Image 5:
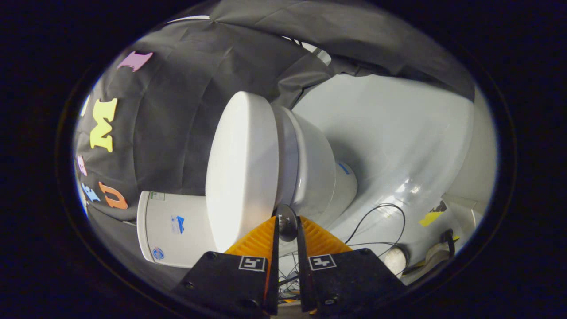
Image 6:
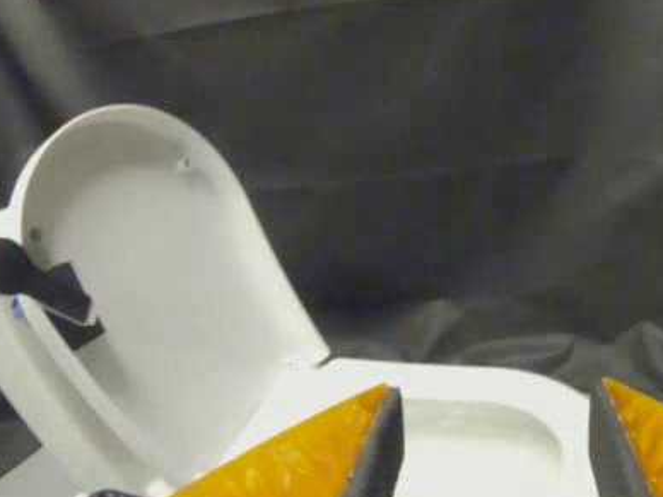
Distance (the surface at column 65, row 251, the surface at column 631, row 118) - 94.5 centimeters
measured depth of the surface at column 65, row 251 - 49.1 centimeters
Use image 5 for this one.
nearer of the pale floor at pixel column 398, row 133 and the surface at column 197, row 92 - the pale floor at pixel column 398, row 133
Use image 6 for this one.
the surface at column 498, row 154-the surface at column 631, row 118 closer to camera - the surface at column 631, row 118
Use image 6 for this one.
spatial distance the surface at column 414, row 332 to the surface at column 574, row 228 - 47.2 centimeters
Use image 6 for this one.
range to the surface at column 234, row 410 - 64.0 centimeters
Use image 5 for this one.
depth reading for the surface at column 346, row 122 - 51.5 centimeters
